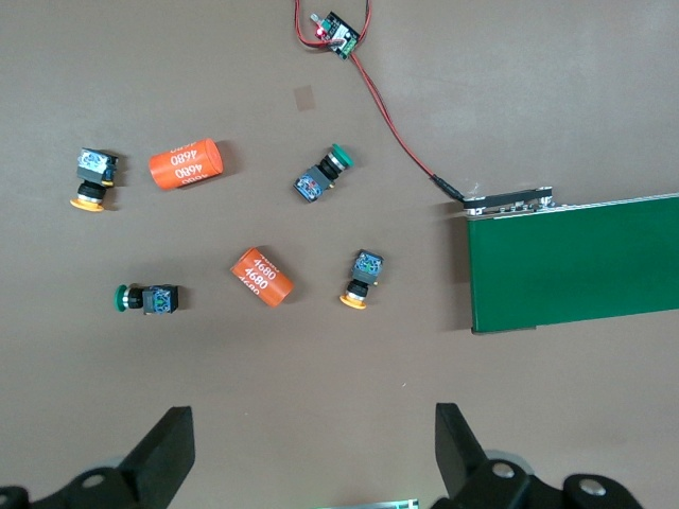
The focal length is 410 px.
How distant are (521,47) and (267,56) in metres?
0.328

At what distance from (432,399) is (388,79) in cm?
47.0

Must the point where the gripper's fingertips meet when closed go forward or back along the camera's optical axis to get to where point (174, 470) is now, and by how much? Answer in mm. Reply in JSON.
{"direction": "back", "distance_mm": 32}

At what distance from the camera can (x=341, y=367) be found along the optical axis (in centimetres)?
62.3

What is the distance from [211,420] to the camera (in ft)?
2.102

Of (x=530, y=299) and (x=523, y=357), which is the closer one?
(x=530, y=299)

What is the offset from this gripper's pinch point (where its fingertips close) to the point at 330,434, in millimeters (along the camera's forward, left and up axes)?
(483, 9, -214)

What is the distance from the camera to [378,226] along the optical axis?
0.579m

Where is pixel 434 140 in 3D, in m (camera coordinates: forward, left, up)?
(0.553, -0.123, 0.160)

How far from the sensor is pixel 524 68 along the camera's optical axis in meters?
0.533

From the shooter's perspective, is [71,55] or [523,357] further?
[523,357]

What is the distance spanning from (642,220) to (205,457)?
71.4 centimetres

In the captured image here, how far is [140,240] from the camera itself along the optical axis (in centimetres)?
58.2

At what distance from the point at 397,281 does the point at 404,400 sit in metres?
0.191

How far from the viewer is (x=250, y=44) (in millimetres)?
526

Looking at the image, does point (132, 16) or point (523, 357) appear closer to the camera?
point (132, 16)

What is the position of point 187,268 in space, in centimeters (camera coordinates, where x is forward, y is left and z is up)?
(59.1, 22.4, -1.4)

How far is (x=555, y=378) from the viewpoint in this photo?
62.7cm

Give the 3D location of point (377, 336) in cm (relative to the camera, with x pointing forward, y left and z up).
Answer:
(61.3, -5.1, -11.5)

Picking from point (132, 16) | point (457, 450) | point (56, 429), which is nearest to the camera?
point (457, 450)

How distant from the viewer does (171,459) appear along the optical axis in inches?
5.10

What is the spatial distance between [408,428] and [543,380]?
8.70 inches

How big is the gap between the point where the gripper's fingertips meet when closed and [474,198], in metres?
0.418

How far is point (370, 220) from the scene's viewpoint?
1.894 ft

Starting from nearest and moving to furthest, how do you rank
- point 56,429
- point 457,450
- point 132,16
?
point 457,450 → point 132,16 → point 56,429

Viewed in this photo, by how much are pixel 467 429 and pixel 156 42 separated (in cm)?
58.8

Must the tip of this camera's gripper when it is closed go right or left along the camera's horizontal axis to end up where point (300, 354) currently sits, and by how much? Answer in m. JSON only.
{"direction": "left", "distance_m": 0.053}
